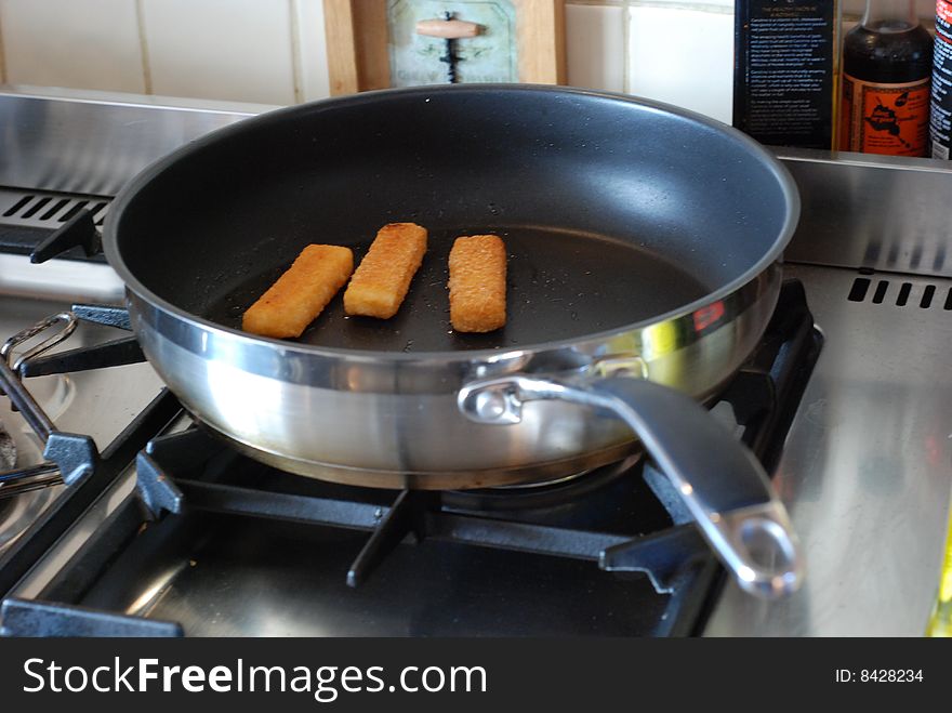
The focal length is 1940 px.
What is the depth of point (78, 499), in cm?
74.9
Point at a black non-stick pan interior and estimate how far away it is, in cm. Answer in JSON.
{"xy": [452, 180], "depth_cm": 90.1}
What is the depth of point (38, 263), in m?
0.897
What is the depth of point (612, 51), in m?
0.935
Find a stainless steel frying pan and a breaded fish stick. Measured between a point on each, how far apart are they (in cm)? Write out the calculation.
Stainless steel frying pan: at (580, 291), depth: about 83.6 cm
Breaded fish stick: at (300, 292), depth: about 81.3 cm
Difference in the image plane: about 11.9 cm
Depth difference = 83.6 - 81.3 = 2.3 cm
Distance = sqrt(difference in the image plane^2 + depth difference^2) = sqrt(11.9^2 + 2.3^2) = 12.1 cm
